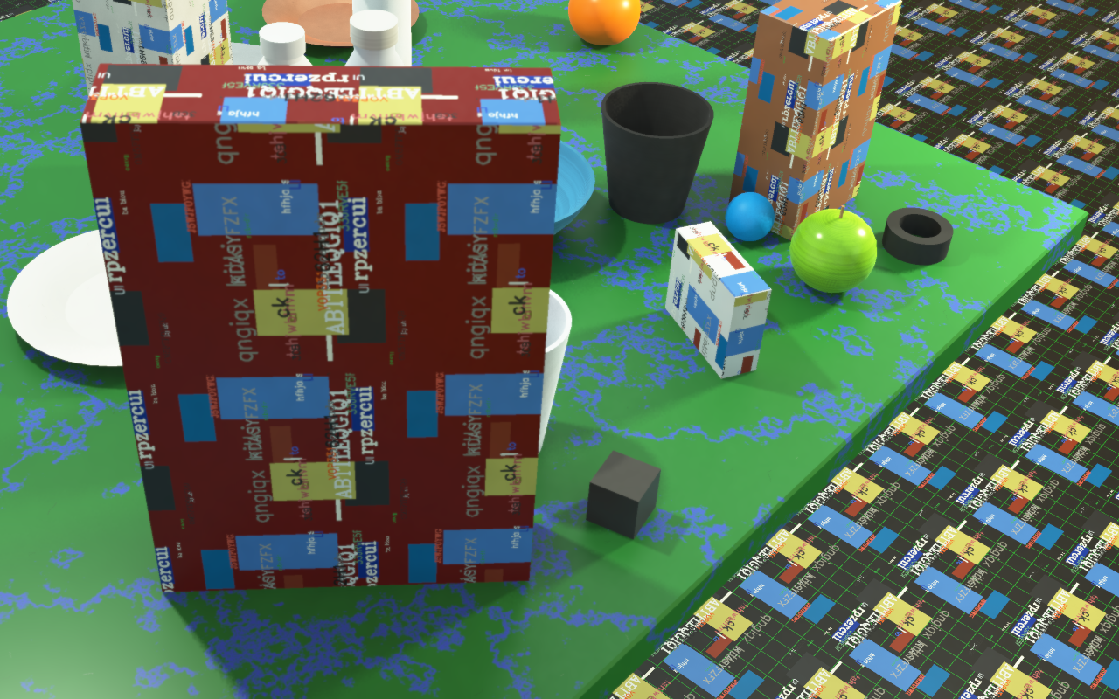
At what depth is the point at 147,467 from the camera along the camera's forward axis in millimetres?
717

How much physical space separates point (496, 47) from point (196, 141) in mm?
732

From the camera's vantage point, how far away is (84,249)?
998 millimetres

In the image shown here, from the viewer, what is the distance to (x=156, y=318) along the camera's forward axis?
65.8cm

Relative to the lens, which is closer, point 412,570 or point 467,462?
point 467,462

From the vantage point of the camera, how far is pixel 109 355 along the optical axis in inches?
35.88

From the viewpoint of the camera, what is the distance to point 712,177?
1148mm

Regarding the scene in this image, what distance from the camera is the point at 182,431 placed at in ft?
2.309

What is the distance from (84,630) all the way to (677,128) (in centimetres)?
58.8

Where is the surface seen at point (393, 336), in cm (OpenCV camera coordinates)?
(-8.0, -0.6, 67.8)

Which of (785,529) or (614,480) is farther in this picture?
(785,529)

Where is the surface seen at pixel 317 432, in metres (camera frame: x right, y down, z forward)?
(-0.122, 0.042, 0.713)

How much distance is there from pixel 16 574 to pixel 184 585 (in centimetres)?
9.6

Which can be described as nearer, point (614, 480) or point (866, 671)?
point (614, 480)

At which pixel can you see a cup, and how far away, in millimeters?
[652,162], 1044 millimeters

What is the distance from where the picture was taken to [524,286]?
666 millimetres

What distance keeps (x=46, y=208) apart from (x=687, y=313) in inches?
19.19

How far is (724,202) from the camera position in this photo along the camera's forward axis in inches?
44.11

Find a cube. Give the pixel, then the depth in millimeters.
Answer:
[622, 494], 814 millimeters
